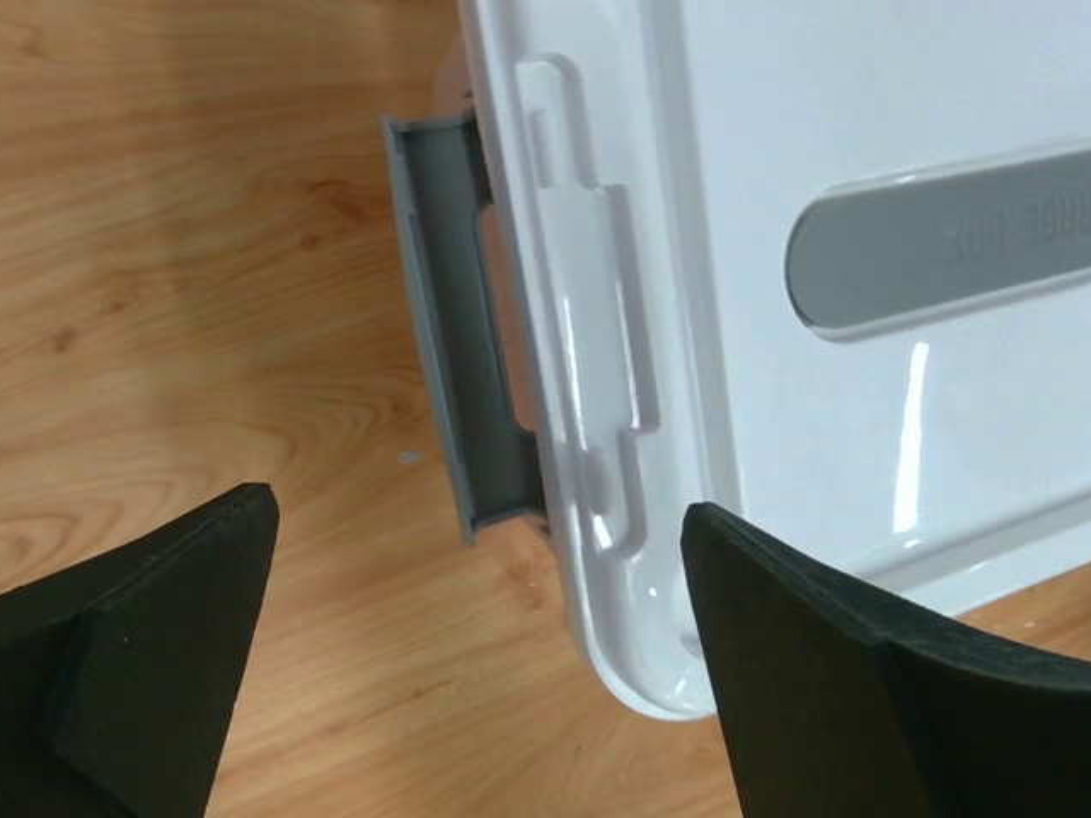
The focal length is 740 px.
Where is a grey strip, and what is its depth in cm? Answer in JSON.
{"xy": [909, 246], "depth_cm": 17.3}
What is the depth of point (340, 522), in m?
0.304
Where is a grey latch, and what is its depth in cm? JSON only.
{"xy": [437, 161], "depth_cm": 15.8}
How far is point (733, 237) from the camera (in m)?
0.160
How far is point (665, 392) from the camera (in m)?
0.162
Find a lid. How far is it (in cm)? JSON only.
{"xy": [844, 195], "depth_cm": 16.5}
